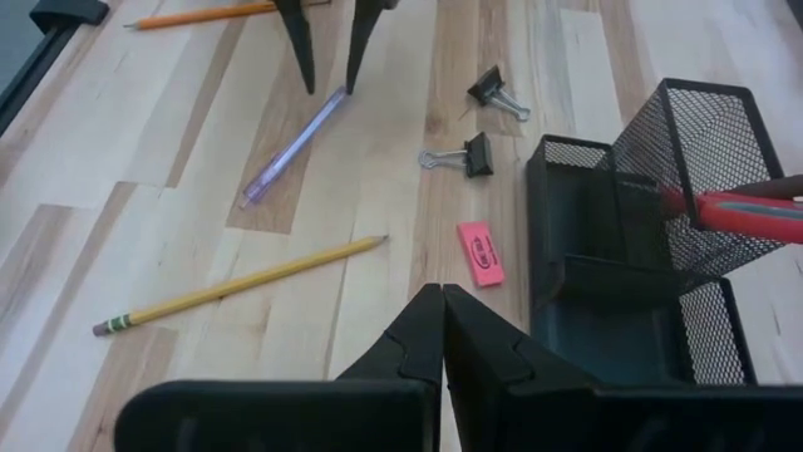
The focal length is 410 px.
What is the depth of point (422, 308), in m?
0.088
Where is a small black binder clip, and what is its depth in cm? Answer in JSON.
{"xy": [472, 157], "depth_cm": 32.5}
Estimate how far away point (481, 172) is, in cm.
31.9
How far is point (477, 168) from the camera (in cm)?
31.7
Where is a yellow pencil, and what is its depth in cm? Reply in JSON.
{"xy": [118, 324], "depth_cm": 24.8}
